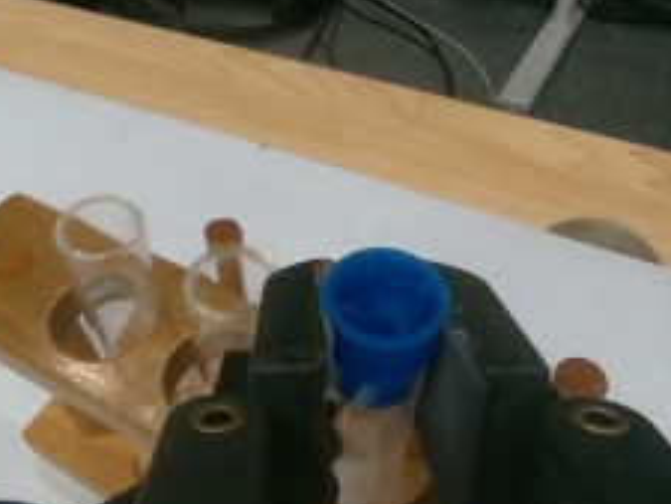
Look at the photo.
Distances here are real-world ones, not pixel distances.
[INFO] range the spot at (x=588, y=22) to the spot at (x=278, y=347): 172.3 cm
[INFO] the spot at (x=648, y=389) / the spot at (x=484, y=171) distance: 13.6 cm
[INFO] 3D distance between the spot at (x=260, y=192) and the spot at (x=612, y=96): 130.5 cm
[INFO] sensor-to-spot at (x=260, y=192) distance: 27.8 cm
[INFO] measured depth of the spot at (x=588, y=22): 159.2 cm
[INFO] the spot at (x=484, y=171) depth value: 31.6 cm
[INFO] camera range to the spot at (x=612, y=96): 139.4 cm
